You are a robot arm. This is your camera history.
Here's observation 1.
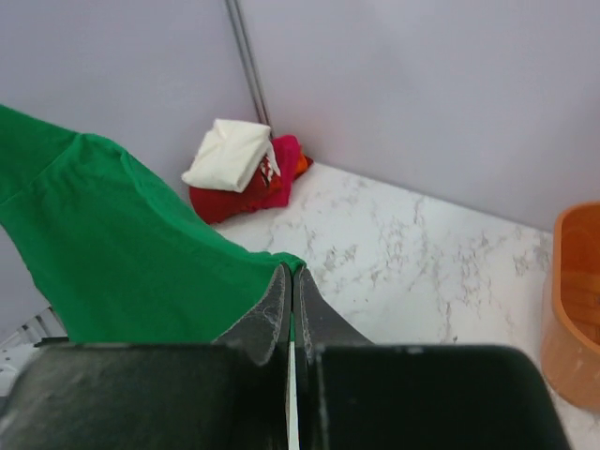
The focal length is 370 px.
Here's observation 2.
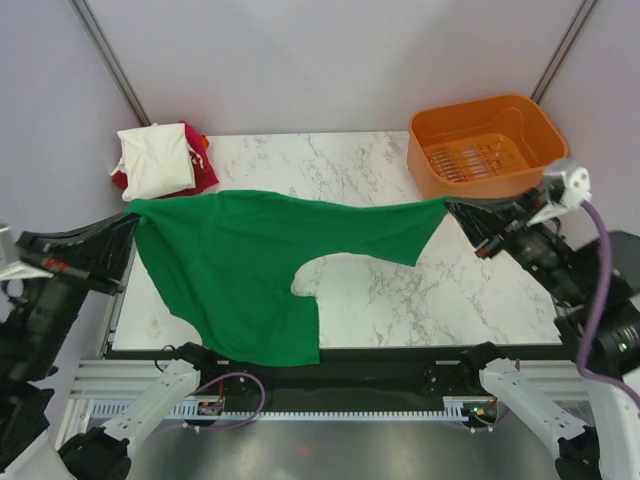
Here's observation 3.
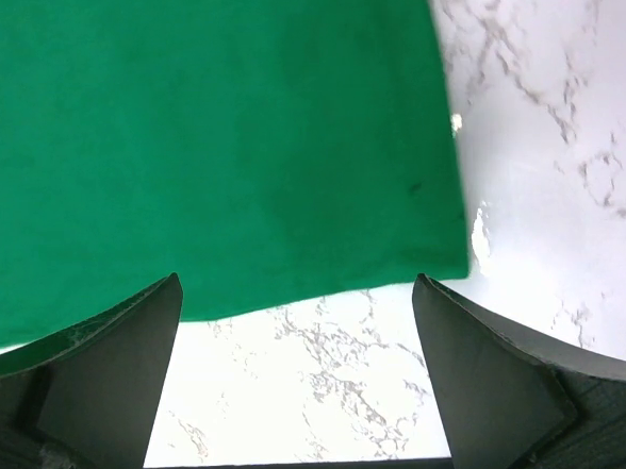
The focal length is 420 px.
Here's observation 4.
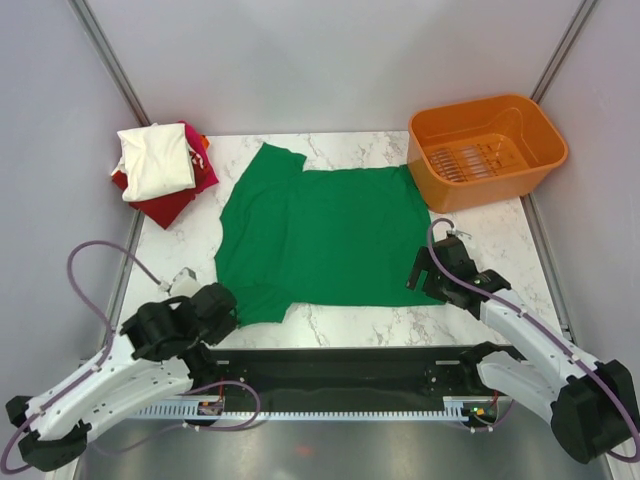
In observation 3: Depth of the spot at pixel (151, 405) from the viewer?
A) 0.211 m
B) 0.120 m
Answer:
B)
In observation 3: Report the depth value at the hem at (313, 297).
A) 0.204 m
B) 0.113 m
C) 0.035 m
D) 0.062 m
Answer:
A)
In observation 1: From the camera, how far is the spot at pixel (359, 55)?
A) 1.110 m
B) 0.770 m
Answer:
B)
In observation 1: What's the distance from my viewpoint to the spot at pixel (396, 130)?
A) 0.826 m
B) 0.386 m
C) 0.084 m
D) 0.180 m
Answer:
A)
